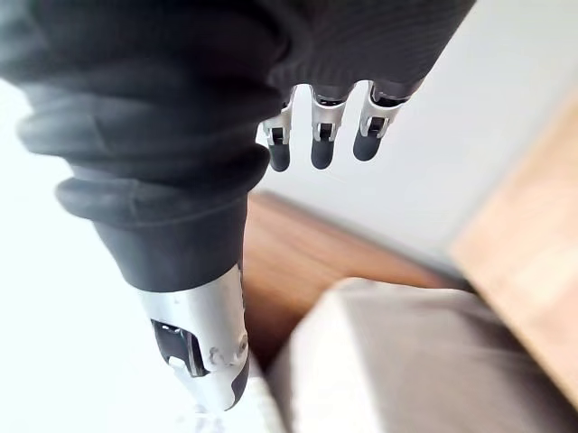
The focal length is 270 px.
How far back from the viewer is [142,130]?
0.167ft

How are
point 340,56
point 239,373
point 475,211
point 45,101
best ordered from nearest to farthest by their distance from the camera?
point 45,101
point 340,56
point 239,373
point 475,211

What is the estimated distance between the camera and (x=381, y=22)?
64 millimetres

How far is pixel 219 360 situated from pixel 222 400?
0.019 meters

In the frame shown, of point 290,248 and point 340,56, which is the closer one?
point 340,56

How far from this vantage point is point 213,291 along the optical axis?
0.260ft

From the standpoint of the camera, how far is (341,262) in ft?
1.837

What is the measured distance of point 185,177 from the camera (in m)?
0.061

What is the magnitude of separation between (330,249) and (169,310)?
49.9 centimetres

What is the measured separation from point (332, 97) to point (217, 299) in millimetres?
113

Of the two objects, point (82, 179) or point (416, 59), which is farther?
point (416, 59)

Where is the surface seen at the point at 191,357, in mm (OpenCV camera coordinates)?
(-28, 40, 84)

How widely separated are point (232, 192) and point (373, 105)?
0.358ft

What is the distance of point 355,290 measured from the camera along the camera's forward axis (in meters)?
0.531

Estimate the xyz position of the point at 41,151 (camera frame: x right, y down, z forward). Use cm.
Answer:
(-4.8, -1.5, 5.4)

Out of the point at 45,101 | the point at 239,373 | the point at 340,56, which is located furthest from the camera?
the point at 239,373

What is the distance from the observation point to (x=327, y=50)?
0.070 metres

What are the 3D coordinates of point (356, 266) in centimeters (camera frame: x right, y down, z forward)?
(15.4, 8.1, 56.1)

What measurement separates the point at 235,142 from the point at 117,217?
0.031 meters

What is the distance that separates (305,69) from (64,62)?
0.179 feet

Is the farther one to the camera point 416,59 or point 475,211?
point 475,211

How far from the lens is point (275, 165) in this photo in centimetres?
18.9

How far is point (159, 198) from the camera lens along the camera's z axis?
61 millimetres
